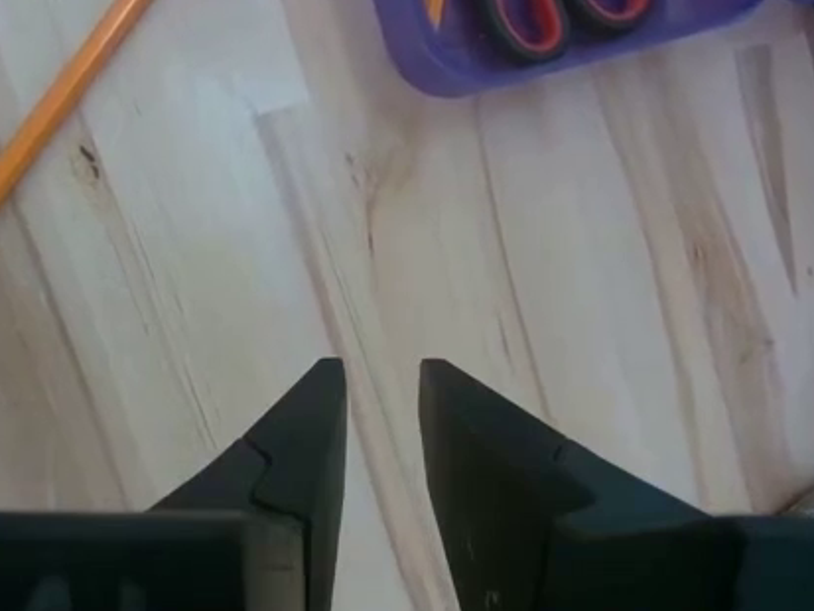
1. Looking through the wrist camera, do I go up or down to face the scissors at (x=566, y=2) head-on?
up
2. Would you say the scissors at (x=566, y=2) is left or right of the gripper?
right
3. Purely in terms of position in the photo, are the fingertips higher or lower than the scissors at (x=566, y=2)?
lower
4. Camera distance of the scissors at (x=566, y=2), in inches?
8.9 inches
